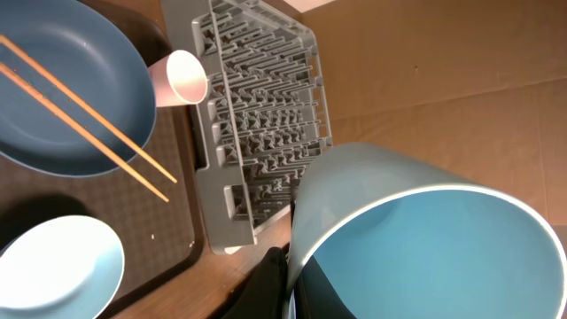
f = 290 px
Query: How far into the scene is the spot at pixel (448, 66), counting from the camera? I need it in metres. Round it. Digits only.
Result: 0.87
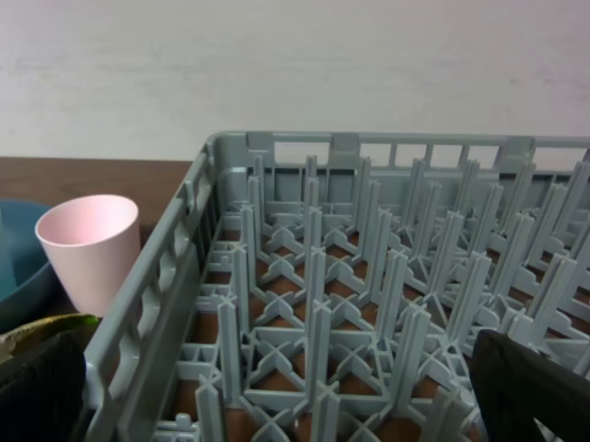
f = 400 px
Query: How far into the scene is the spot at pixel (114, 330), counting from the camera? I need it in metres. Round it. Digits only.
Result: 0.19
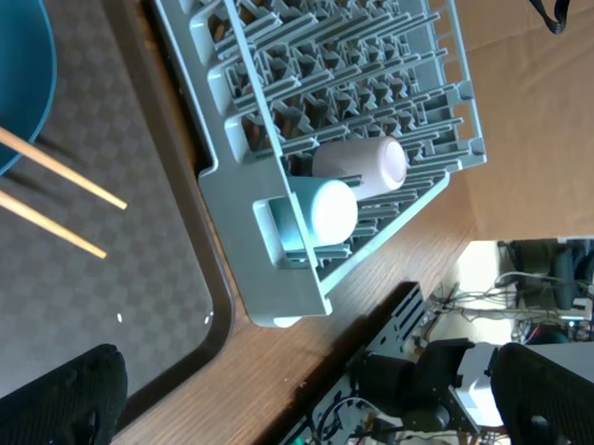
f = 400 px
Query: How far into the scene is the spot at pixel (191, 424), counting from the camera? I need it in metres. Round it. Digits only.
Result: 0.35
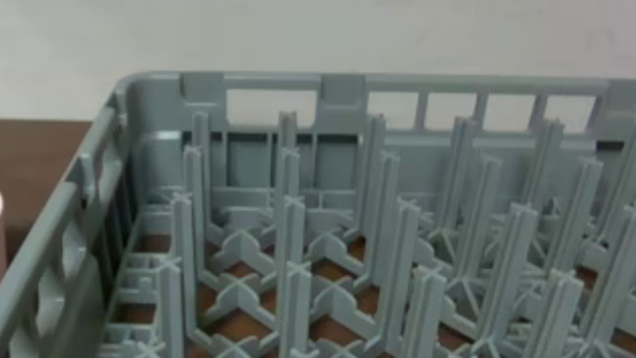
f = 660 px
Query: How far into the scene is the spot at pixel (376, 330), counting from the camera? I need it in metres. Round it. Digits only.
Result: 0.35
